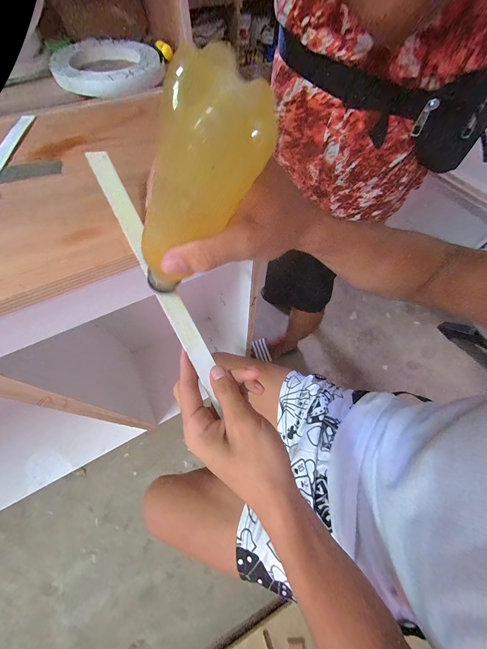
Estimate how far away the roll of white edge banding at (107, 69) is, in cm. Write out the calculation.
Edges: (49, 66), (165, 66)
Actual size ≈ 28.2 cm
Size in pixels = 165 − 49 = 116 px
Focal length ≈ 230 px
Distance = focal length × actual size / size in pixels = 230 × 28.2 / 116 = 55.9 cm
